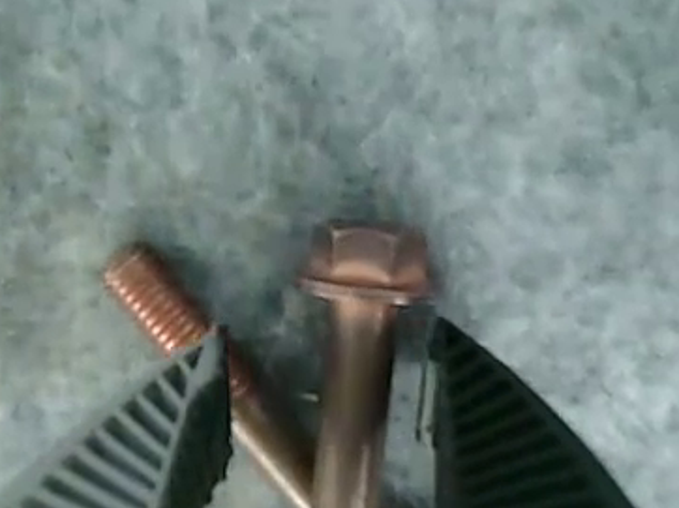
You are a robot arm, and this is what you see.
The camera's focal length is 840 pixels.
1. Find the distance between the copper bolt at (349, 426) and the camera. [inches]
roughly 4.8in
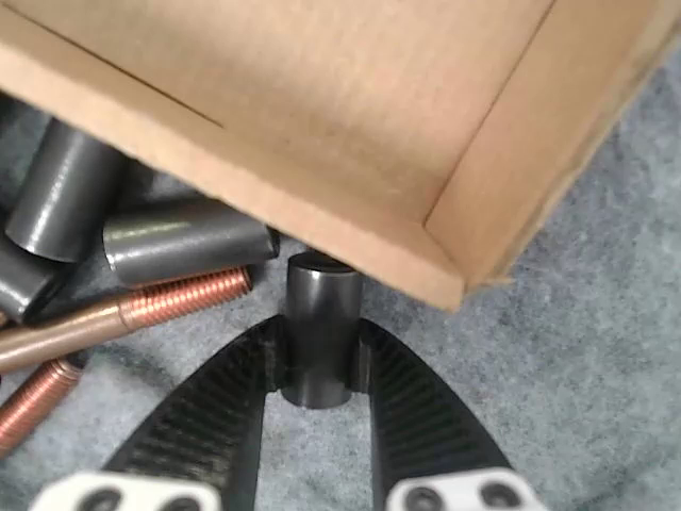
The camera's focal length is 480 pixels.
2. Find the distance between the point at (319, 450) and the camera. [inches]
roughly 5.2in
